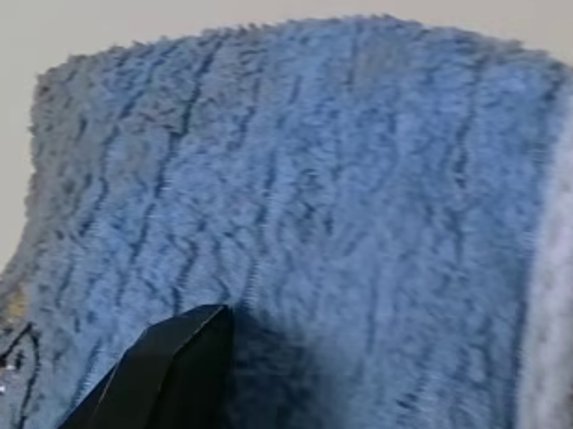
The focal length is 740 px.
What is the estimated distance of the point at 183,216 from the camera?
0.14m

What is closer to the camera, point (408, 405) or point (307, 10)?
point (408, 405)

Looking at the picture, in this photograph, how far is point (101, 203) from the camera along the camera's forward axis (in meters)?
0.15

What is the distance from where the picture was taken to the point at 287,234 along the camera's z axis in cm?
12.7

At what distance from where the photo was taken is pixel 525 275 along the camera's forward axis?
0.11m

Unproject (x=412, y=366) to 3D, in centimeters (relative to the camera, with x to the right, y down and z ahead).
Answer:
(1.9, 2.4, 11.1)

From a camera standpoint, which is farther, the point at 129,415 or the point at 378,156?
the point at 378,156

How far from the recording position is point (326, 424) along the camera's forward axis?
114 mm

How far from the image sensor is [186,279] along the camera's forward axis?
0.430 feet

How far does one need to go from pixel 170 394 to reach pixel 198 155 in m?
0.06

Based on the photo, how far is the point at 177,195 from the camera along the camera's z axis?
0.452ft

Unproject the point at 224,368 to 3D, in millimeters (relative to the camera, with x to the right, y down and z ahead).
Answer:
(-10, 25, 119)

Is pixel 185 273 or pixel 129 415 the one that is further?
pixel 185 273

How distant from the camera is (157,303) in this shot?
13.2 cm

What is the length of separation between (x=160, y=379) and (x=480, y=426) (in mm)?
47

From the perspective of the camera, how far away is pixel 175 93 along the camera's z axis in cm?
14.7

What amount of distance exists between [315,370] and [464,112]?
0.160ft

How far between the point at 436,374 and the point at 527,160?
1.43 inches

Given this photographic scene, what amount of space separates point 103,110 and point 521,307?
0.305ft

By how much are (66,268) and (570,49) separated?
0.337 ft

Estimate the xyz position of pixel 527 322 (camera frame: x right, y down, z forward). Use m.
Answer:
(0.037, 0.016, 0.108)
